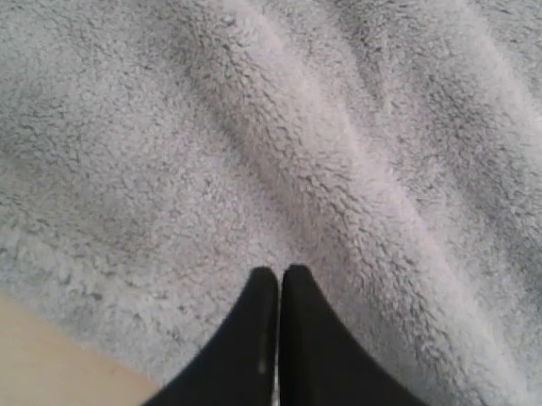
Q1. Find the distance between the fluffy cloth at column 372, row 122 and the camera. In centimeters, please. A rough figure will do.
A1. 15 cm

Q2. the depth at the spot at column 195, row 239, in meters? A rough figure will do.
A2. 0.15 m

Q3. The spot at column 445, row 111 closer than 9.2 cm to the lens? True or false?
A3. false

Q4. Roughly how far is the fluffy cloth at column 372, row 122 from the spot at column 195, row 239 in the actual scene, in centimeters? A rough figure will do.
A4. 6 cm

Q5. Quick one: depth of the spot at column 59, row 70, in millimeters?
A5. 154 mm

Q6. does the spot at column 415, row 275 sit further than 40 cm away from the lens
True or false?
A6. false

